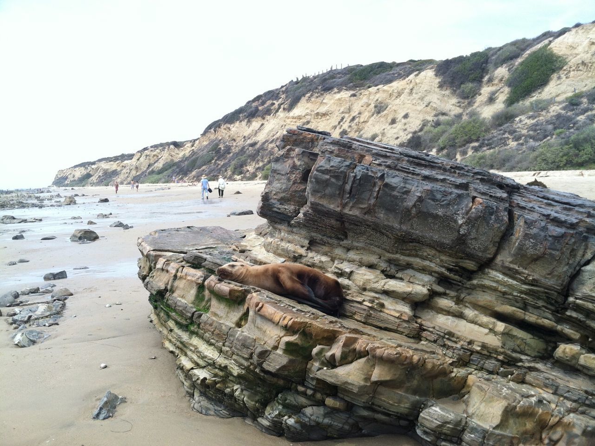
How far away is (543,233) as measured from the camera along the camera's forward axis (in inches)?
181

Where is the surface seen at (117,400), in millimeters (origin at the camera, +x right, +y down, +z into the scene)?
(-2189, 2157, 5228)

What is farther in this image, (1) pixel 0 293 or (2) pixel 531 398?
(1) pixel 0 293

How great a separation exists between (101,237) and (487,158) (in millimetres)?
17815

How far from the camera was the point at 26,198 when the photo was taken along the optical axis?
50515 mm

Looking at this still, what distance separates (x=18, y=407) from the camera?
503cm

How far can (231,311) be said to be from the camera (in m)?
5.52

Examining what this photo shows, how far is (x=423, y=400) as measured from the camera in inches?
170

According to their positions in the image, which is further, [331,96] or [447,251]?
[331,96]

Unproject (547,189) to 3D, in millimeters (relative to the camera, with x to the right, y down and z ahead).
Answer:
(3522, -470, 6057)

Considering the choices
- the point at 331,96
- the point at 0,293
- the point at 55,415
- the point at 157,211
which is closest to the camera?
the point at 55,415

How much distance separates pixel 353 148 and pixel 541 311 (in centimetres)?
320

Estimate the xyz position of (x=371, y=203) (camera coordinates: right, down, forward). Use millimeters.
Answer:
(963, -258, 5585)

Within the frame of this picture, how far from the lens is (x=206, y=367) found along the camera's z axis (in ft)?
18.0

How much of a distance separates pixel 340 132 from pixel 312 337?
35.6 metres

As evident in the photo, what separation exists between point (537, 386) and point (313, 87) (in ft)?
153

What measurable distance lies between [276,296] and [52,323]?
4.43m

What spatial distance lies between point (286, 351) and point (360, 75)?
148ft

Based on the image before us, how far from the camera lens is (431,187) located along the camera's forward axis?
5.27 m

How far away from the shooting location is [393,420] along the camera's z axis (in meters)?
4.47

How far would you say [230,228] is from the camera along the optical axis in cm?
1456

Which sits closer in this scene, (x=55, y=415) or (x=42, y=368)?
(x=55, y=415)

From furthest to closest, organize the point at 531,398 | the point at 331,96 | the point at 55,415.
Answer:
the point at 331,96, the point at 55,415, the point at 531,398
